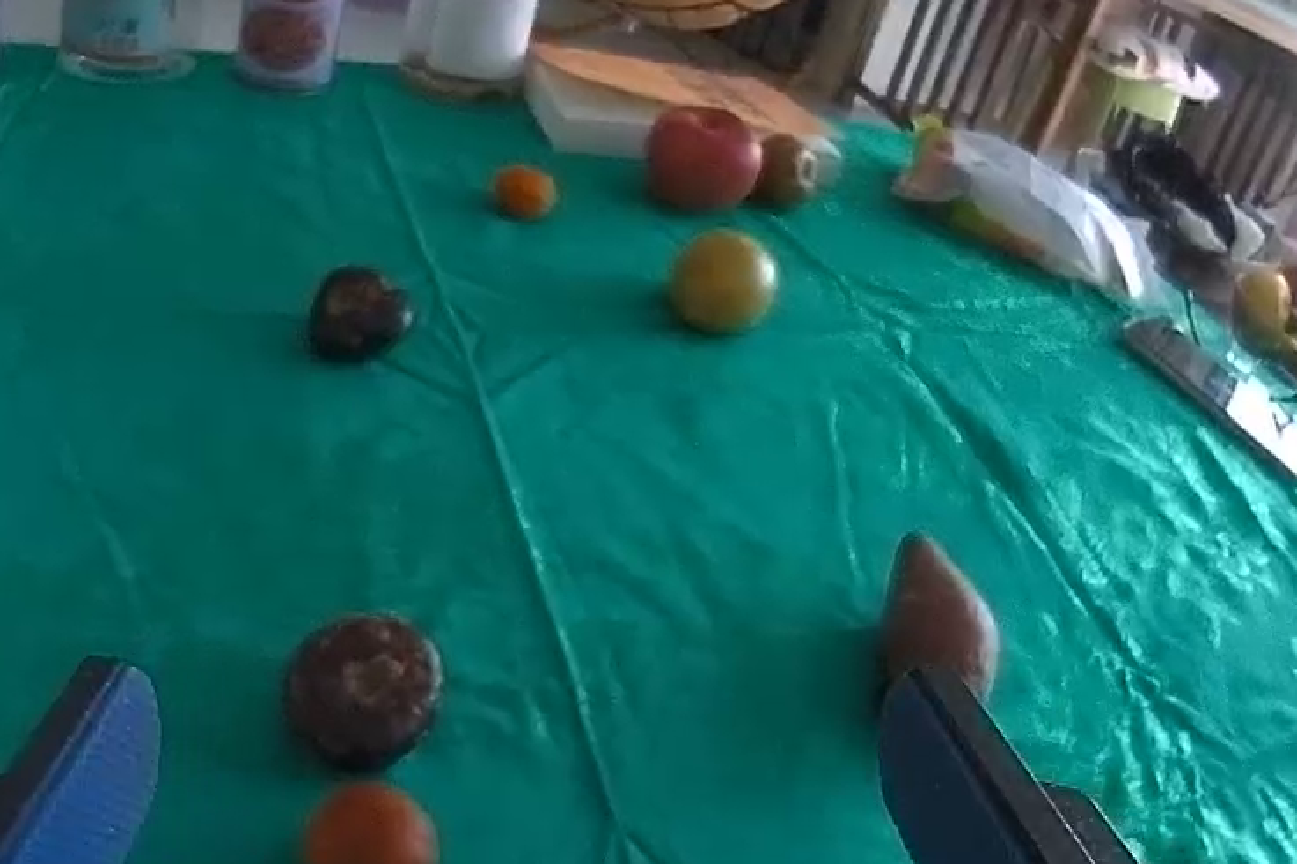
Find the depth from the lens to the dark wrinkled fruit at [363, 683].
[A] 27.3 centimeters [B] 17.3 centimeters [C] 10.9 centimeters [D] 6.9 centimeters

A

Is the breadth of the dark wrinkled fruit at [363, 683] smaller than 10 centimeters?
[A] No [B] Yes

B

